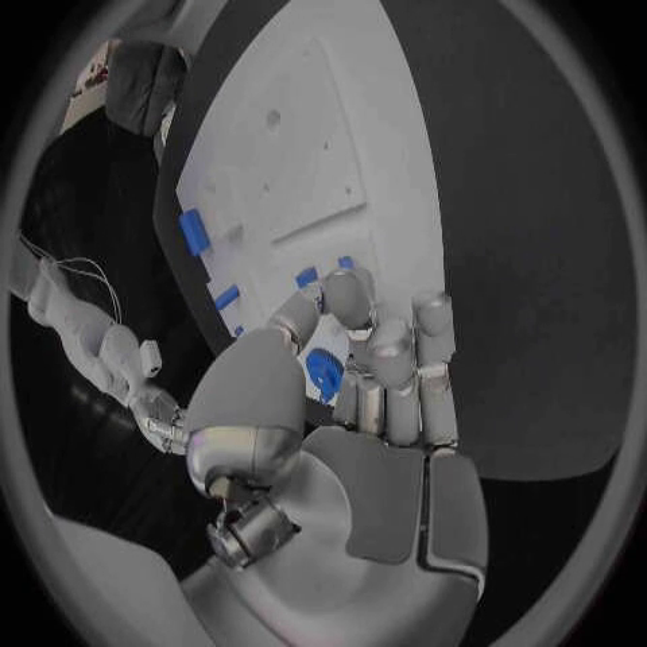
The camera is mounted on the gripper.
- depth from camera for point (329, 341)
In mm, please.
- 217 millimetres.
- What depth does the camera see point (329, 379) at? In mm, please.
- 228 millimetres.
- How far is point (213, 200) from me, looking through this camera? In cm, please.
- 17.6 centimetres.
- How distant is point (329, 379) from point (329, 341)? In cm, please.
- 4.1 centimetres.
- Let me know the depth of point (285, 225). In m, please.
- 0.160 metres.
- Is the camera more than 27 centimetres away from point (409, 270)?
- No.
